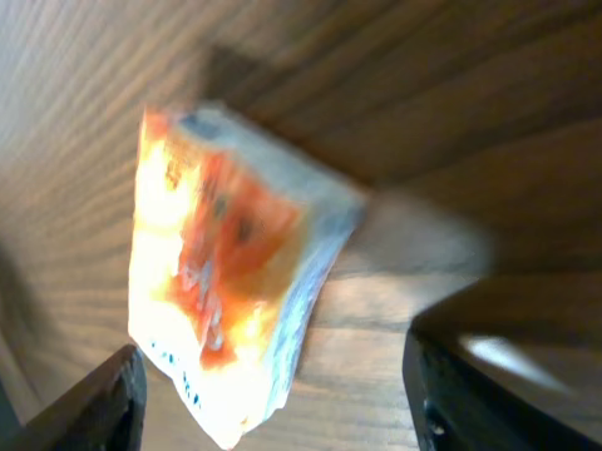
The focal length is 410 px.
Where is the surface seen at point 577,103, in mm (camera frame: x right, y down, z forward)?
(43, -19, 67)

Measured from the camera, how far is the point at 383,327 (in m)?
0.101

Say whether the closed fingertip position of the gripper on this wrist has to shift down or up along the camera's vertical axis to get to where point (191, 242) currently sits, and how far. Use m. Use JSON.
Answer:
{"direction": "up", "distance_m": 0.031}

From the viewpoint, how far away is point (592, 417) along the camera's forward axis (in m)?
0.081

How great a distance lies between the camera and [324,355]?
0.116m

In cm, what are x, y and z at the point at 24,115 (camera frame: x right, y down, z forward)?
(-13.0, -5.2, 17.8)

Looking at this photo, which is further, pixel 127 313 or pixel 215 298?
pixel 127 313

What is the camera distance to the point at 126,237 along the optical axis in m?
0.158

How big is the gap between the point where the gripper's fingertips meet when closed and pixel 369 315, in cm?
3.0

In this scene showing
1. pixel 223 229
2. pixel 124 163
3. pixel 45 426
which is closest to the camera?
pixel 45 426

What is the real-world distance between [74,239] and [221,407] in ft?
0.435

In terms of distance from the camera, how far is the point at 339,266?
0.338 feet

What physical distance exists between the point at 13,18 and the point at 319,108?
0.152 meters

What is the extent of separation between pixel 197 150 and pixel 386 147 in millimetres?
39

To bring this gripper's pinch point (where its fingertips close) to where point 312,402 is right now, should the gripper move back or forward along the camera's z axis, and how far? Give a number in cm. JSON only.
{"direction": "forward", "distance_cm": 3.0}

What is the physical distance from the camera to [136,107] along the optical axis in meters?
0.129

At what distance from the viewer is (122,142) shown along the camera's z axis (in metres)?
0.140

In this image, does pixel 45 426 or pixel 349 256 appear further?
pixel 349 256

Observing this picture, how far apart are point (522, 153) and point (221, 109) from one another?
72 millimetres

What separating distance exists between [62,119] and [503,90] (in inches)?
6.32

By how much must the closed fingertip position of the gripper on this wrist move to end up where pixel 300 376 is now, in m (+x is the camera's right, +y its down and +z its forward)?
(0.009, 0.011, 0.029)

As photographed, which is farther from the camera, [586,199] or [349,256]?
[349,256]

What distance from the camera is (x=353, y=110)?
88mm

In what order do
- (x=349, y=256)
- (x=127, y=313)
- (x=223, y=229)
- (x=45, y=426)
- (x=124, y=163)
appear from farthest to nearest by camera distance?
(x=127, y=313), (x=124, y=163), (x=349, y=256), (x=223, y=229), (x=45, y=426)

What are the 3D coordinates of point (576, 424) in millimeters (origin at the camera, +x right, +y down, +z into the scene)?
(52, 38, 83)

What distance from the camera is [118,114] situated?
5.34 inches

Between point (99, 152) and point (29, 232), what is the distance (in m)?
0.109
